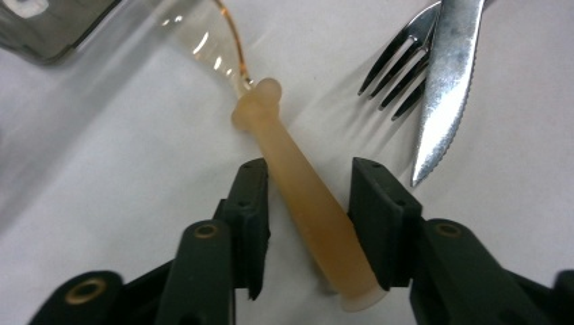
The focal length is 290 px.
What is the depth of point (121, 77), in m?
0.114
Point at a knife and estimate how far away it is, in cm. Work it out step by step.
Position in the image: (451, 61)
Endpoints: (427, 89), (465, 96)
Size in pixels = sqrt((465 - 427)^2 + (96 - 89)^2) = 39 px
Actual size ≈ 1.5 cm
Depth = focal length * actual size / size in pixels = 290 * 1.5 / 39 = 11.2 cm
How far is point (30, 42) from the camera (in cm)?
10.5
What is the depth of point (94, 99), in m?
0.113
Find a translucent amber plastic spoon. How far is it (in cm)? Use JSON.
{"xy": [199, 18], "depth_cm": 11.6}
